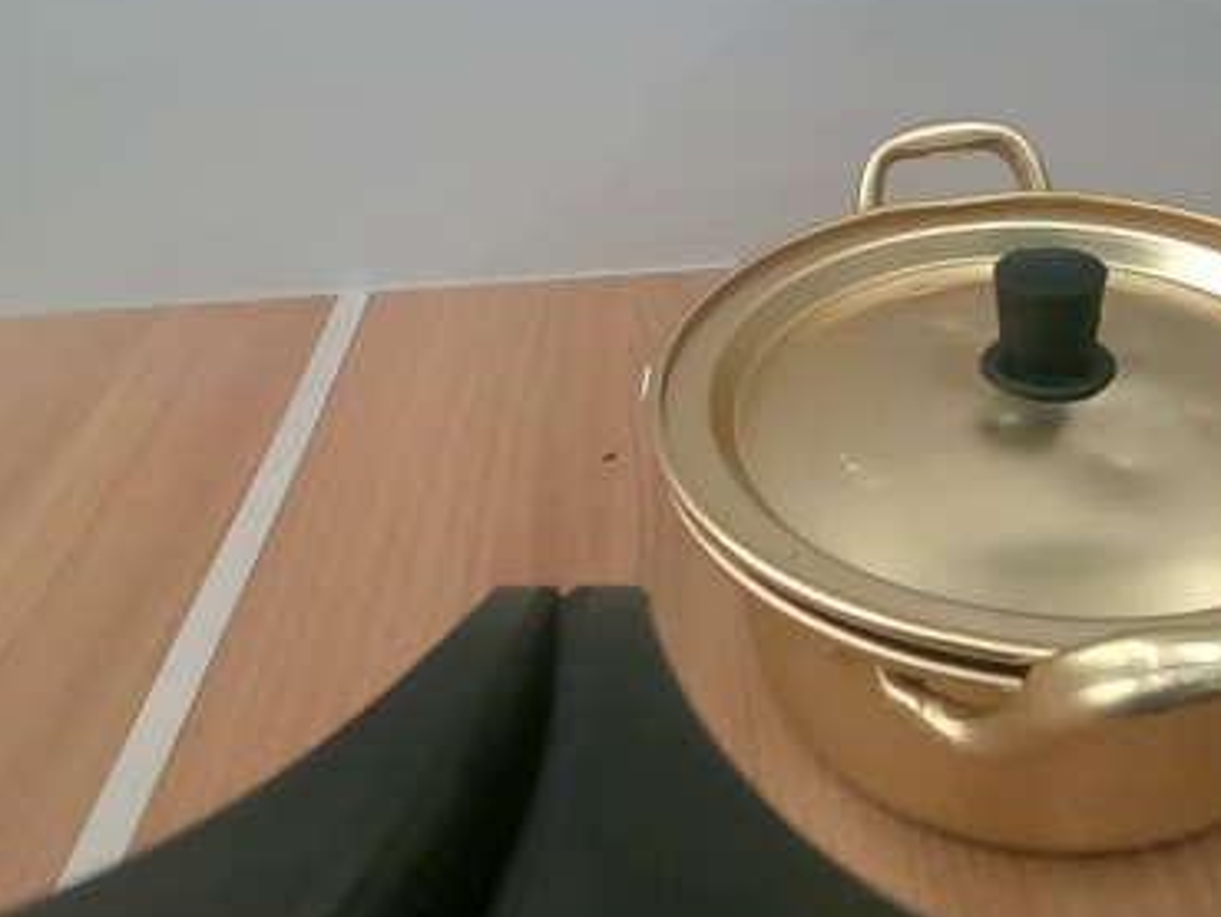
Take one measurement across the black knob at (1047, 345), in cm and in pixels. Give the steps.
Actual span ≈ 3.3 cm
Opposite edges: (1047, 246), (1047, 402)
Span in the image = 402 - 246 = 156 px
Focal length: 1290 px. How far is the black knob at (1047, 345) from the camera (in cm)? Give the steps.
Depth = focal length * actual span / span in the image = 1290 * 3.3 / 156 = 27.3 cm
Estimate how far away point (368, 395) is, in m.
0.429
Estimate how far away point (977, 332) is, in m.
0.287
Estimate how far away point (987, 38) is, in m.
0.441
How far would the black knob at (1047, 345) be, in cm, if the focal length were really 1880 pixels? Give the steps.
Depth = focal length * actual span / span in the image = 1880 * 3.3 / 156 = 39.8 cm
